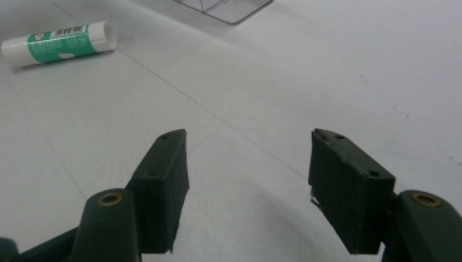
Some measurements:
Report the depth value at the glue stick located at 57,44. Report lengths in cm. Approximately 23.6 centimeters.
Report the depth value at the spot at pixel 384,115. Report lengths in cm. Approximately 16.4 centimeters.
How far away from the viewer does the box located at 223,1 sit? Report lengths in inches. Approximately 10.9 inches.
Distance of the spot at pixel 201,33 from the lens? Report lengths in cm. Approximately 24.7 centimeters.
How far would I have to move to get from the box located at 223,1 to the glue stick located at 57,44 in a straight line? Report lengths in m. Approximately 0.160 meters.
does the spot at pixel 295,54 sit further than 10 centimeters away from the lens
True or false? True.
